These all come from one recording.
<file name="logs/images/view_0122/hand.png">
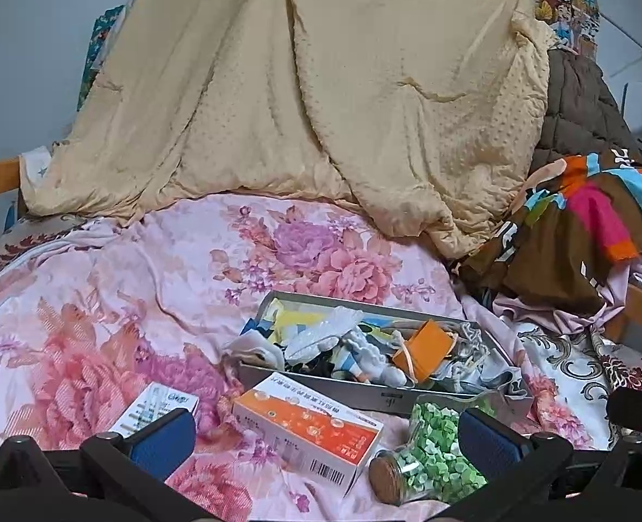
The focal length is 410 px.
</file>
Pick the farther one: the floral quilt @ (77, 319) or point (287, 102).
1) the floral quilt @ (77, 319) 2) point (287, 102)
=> 2) point (287, 102)
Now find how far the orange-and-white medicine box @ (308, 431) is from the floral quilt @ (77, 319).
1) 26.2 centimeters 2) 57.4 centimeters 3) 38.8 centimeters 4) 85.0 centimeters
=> 1) 26.2 centimeters
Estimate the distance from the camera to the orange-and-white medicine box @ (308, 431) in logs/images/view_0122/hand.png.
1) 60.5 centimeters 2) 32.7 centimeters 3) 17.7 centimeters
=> 2) 32.7 centimeters
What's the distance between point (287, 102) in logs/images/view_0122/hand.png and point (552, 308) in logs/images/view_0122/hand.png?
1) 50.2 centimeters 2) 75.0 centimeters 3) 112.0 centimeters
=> 2) 75.0 centimeters
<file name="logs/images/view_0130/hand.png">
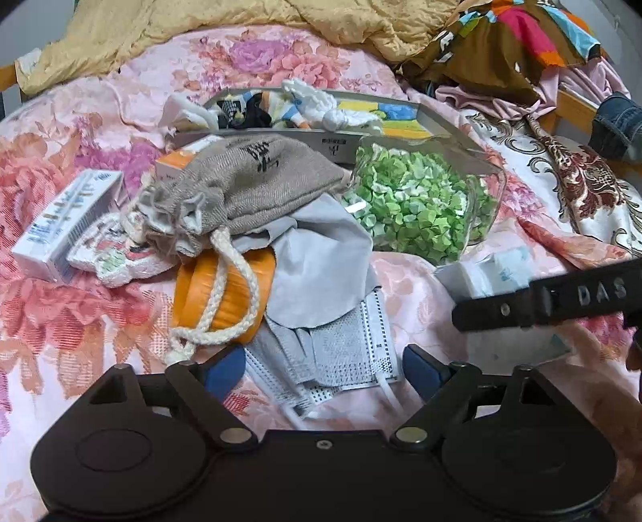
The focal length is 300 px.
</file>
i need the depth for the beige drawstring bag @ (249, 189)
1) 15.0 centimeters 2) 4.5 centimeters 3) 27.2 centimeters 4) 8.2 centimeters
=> 1) 15.0 centimeters
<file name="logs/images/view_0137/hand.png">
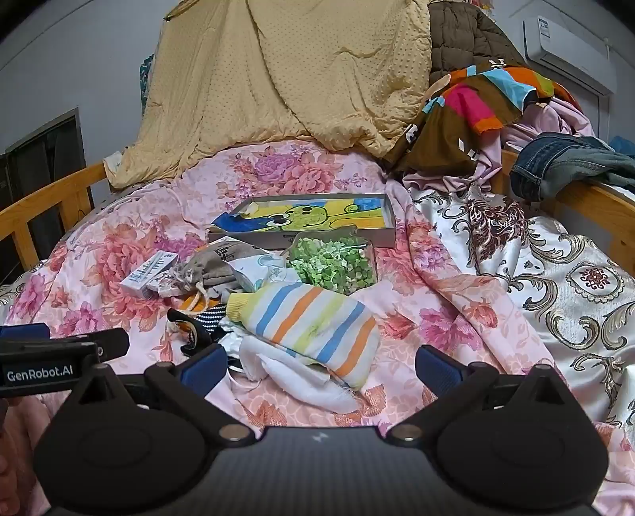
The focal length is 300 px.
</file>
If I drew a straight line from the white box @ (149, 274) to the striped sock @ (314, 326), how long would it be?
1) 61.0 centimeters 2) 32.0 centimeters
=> 2) 32.0 centimeters
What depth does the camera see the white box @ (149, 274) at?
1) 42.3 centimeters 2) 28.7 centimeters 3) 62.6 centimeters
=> 1) 42.3 centimeters
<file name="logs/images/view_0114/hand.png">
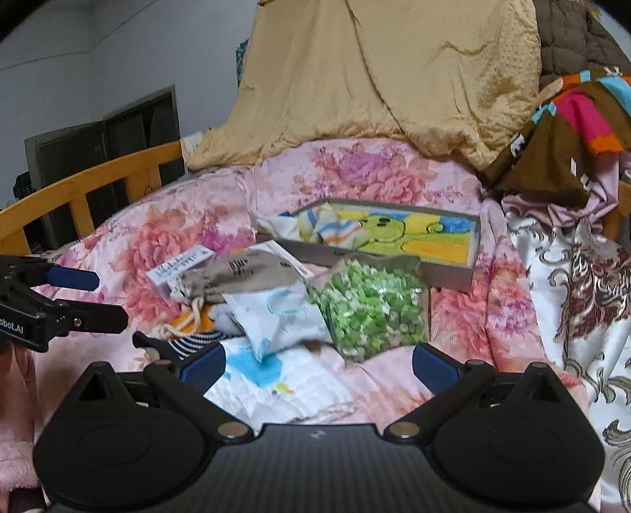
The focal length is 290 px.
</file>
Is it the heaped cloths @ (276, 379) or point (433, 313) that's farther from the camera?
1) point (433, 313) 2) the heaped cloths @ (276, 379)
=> 1) point (433, 313)
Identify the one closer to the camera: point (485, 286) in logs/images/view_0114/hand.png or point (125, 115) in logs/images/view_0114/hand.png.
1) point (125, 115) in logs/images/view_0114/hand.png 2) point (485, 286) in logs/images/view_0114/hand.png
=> 2) point (485, 286) in logs/images/view_0114/hand.png
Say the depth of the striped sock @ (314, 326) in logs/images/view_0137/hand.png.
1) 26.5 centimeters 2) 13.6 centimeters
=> 1) 26.5 centimeters
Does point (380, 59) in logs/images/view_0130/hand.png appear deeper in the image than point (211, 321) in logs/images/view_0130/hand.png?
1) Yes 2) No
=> 1) Yes
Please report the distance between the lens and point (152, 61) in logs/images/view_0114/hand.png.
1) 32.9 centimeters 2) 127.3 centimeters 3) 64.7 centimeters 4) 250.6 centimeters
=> 2) 127.3 centimeters
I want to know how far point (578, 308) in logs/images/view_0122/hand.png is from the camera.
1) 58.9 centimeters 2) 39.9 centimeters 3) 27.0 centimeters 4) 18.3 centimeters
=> 1) 58.9 centimeters
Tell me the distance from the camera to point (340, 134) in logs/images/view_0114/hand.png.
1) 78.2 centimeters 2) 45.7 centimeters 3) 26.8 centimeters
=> 1) 78.2 centimeters
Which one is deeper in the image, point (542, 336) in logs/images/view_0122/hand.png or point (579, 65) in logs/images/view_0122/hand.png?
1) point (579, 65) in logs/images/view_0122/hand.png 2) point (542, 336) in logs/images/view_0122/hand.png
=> 1) point (579, 65) in logs/images/view_0122/hand.png
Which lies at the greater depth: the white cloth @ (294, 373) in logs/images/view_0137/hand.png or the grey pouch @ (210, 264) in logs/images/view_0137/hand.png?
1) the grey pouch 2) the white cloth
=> 1) the grey pouch
